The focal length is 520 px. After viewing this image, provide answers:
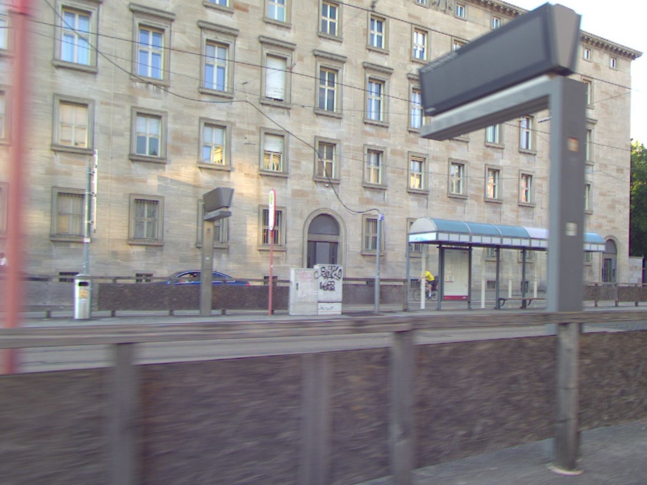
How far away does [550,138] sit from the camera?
378 centimetres

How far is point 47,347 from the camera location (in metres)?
9.29

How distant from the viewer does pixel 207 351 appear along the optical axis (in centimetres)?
930

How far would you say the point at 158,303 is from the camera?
1416 cm

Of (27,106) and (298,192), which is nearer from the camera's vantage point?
(27,106)

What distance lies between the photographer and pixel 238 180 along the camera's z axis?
2931cm

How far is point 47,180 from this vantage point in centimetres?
2535

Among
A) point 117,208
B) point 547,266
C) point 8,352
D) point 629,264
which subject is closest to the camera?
point 547,266

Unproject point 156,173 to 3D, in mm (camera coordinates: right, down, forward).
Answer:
(-8497, -3375, 27460)

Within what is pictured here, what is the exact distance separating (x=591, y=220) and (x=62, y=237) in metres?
38.3

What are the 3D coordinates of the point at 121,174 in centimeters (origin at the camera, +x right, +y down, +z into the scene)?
(-996, -325, 2672)

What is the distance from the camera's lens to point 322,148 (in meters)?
32.0

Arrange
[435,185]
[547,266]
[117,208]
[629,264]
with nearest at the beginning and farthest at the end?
[547,266] < [117,208] < [435,185] < [629,264]

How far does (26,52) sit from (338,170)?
30.1 meters

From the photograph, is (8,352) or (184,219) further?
(184,219)

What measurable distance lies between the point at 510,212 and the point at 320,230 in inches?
615

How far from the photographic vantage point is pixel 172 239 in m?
27.7

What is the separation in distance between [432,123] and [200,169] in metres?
24.7

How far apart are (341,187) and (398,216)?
4.52 meters

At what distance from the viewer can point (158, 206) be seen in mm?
27399

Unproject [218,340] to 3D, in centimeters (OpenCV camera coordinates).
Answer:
(-207, 188, 1054)

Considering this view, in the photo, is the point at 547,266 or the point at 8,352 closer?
the point at 547,266

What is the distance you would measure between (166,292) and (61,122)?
16.0 m
